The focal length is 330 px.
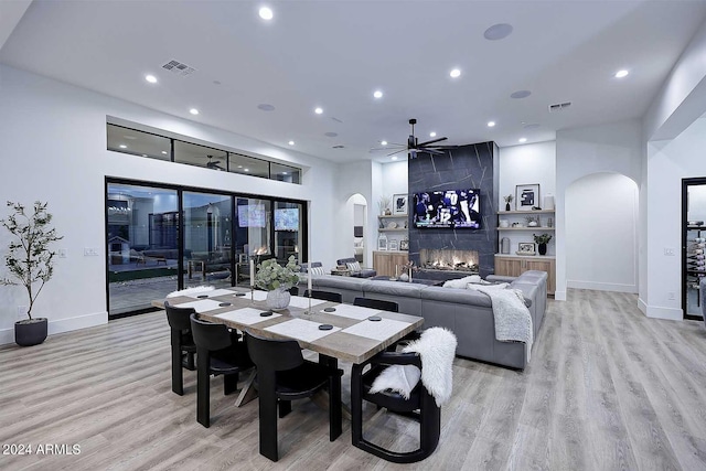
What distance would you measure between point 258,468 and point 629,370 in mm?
3826

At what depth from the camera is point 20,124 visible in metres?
4.43

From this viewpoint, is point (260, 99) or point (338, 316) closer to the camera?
point (338, 316)

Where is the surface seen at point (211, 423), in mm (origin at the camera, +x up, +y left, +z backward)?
(-1463, 1106, -2555)

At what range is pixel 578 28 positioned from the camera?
341 cm

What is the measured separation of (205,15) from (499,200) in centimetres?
752

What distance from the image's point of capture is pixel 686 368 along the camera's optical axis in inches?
138

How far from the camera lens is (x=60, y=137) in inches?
187

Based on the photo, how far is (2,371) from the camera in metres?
3.48

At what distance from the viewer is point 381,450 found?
217cm

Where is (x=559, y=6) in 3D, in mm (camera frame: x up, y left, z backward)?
(2158, -1945, -3080)

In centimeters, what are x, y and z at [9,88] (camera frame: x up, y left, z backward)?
(194, 455, -434)

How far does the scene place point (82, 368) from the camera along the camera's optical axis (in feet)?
11.6

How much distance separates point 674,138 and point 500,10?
4.49 metres

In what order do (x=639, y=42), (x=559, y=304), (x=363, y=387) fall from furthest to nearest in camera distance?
(x=559, y=304), (x=639, y=42), (x=363, y=387)

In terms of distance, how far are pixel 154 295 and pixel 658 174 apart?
930 centimetres

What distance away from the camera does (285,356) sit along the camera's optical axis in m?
2.04

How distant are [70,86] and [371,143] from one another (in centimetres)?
558

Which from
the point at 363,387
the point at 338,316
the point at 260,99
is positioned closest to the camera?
the point at 363,387

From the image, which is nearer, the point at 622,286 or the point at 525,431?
the point at 525,431

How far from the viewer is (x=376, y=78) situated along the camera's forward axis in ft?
15.0

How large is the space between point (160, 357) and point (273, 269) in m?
2.14
